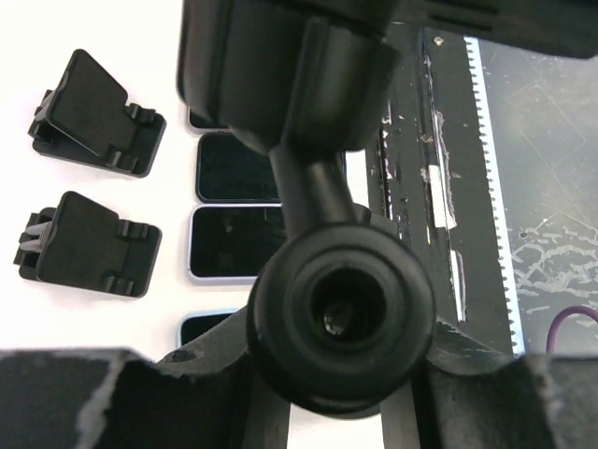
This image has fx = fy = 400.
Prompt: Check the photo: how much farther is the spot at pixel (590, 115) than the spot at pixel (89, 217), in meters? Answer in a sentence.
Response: It's 0.103 meters deeper.

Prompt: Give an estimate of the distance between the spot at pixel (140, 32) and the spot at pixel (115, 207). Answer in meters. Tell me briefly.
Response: Best guess: 0.201 meters.

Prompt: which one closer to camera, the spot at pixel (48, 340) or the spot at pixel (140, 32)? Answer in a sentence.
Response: Pretty sure it's the spot at pixel (48, 340).

